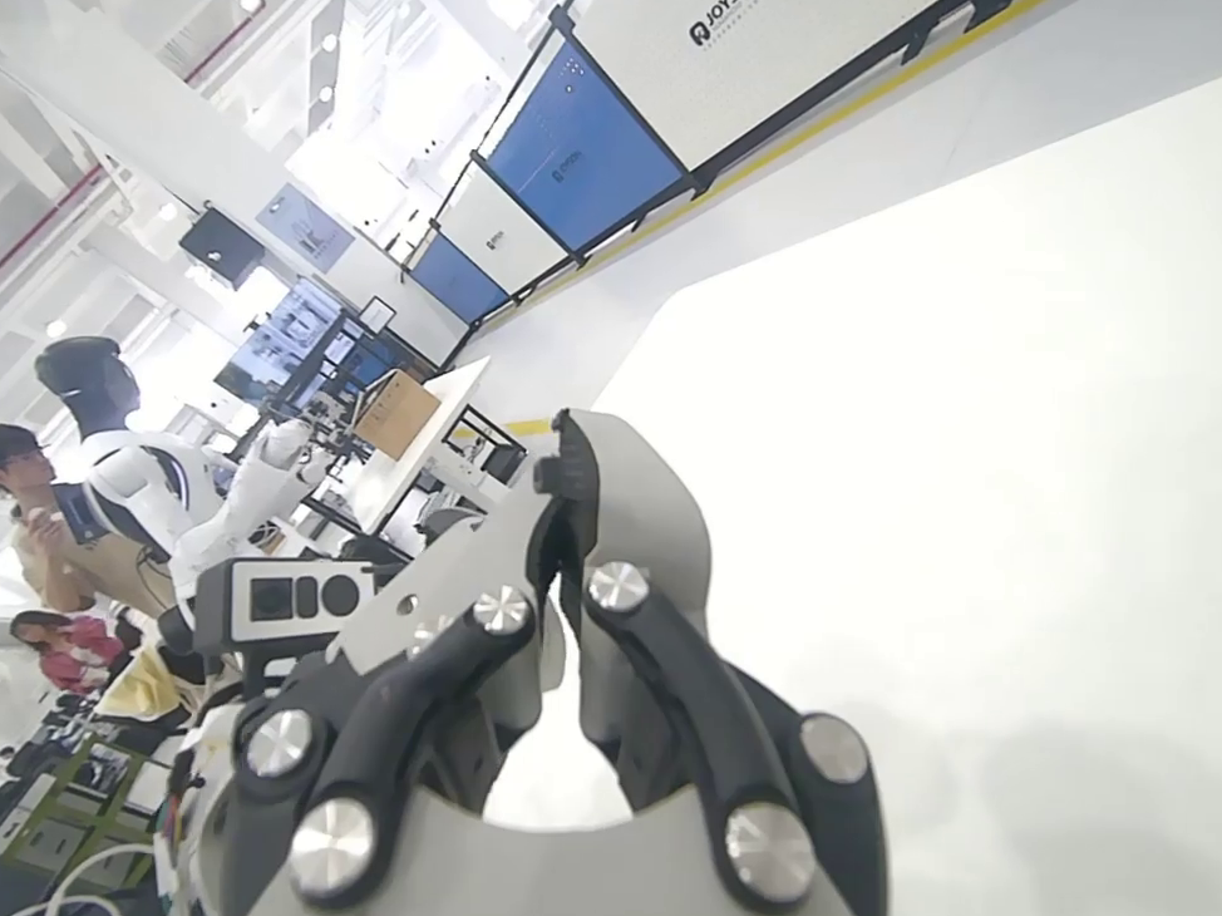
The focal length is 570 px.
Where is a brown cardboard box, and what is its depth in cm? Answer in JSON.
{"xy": [398, 407], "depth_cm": 171.6}
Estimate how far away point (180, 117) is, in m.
3.708
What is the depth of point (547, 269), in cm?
427.4
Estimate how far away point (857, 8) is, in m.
1.975
